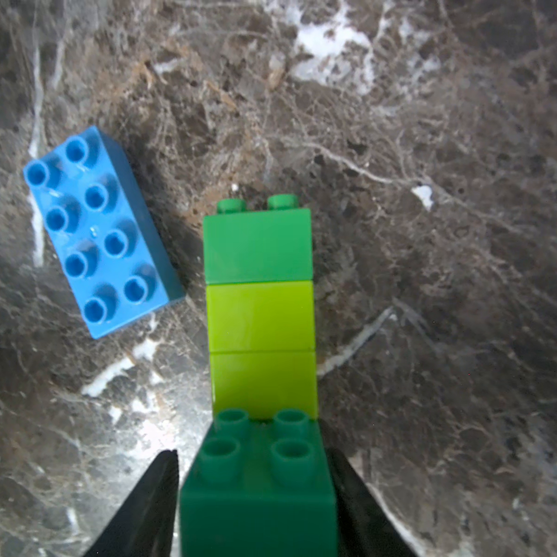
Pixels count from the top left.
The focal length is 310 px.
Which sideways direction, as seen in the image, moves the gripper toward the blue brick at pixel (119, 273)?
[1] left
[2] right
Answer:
[1]
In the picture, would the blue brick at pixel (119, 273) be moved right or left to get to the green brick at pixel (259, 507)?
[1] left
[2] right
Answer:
[2]
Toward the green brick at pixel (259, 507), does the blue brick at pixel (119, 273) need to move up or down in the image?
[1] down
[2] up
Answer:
[1]
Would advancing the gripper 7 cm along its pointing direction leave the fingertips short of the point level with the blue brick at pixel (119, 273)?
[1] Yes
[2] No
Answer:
[2]
